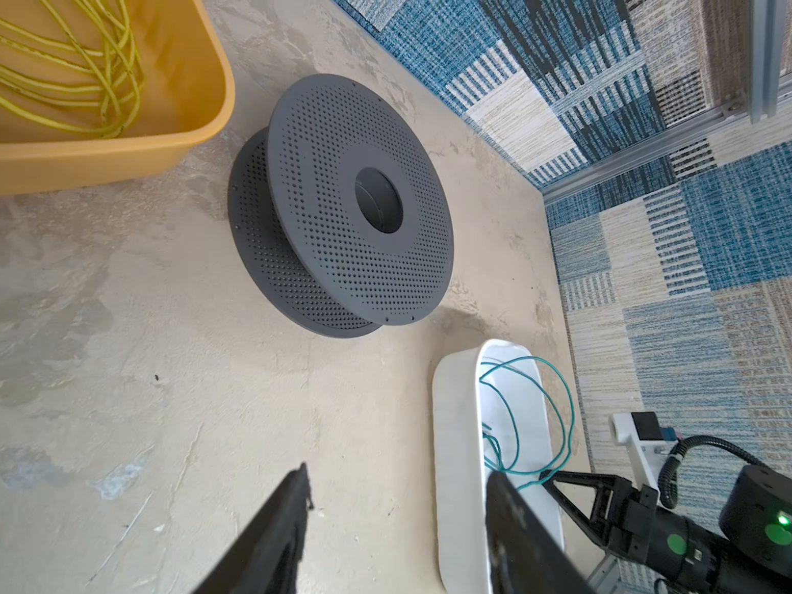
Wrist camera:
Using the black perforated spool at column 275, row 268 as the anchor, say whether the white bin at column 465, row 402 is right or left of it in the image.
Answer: right
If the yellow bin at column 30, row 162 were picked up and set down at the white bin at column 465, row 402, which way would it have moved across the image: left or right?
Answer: right
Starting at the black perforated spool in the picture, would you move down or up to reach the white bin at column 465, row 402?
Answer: down
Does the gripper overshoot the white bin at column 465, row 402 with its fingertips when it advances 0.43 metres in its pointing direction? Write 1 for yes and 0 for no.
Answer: 1
